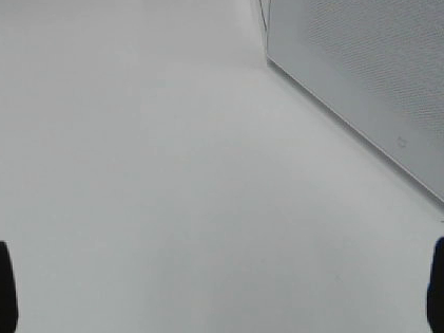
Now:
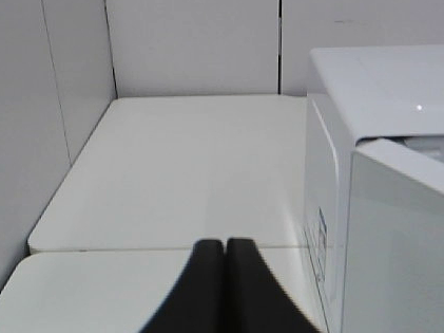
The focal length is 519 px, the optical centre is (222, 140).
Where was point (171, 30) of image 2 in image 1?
out of view
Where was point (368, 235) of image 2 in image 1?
out of view
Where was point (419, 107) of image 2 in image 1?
out of view
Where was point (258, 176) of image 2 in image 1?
out of view
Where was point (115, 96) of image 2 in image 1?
out of view
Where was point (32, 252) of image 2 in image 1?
out of view
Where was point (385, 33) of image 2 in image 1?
out of view
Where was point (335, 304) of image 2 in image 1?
out of view
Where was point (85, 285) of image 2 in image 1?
out of view
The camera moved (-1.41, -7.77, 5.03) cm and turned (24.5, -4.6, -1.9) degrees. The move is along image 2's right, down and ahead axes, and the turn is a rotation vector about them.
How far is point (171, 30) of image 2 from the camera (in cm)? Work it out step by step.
In image 1: out of view, so can't triangulate
Depth ≈ 110.5 cm
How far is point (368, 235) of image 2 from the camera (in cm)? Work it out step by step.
In image 1: out of view, so can't triangulate
Depth ≈ 39.2 cm
